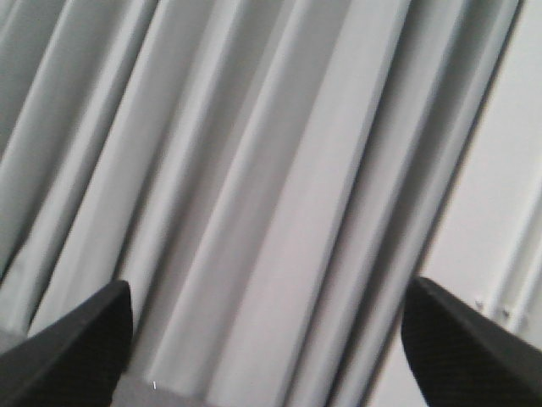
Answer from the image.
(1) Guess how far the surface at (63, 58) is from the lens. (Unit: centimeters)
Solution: Somewhere near 73.8 centimeters.
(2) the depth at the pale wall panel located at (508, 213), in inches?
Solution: 25.7 inches, roughly.
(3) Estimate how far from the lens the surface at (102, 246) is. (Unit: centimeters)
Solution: Maybe 73.6 centimeters.
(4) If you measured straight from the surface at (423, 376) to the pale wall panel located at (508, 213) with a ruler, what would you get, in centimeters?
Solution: approx 63.8 centimeters
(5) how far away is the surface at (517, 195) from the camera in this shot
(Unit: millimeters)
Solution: Looks like 651 millimeters.
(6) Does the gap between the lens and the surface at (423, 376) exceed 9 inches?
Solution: Nope
